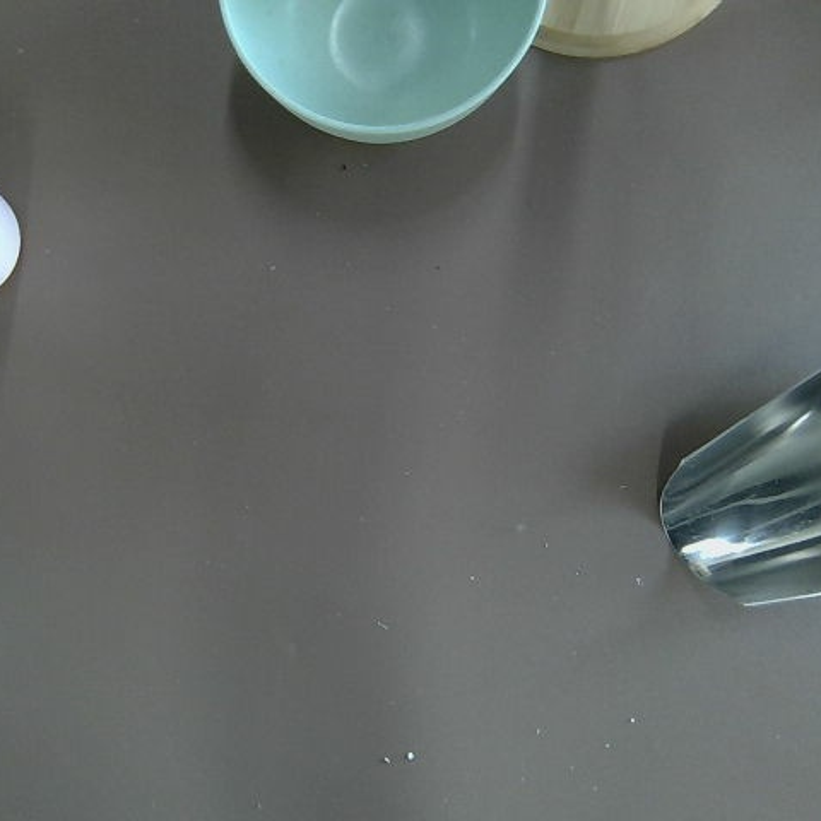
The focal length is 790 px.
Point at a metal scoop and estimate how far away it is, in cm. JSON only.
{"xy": [808, 478], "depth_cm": 34.0}
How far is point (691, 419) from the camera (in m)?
0.362
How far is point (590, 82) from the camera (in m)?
0.368
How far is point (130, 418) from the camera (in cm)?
37.7
